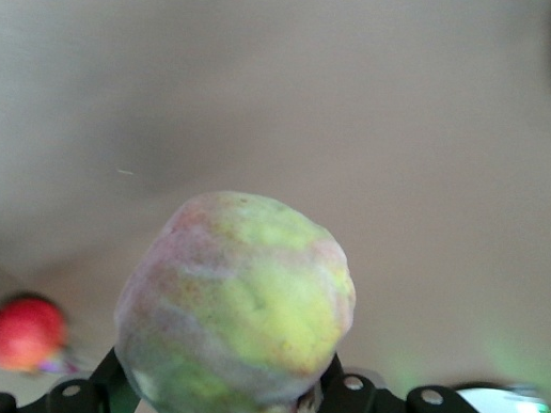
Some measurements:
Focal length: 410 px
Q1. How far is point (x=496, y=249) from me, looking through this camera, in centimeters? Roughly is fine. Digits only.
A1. 47

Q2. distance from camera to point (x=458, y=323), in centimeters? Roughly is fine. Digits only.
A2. 55

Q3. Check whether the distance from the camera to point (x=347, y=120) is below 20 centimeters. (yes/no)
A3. No

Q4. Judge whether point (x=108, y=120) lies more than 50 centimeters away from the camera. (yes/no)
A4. No

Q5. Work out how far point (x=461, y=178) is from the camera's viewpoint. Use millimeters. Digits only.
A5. 412

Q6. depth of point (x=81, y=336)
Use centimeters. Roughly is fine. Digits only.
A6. 54

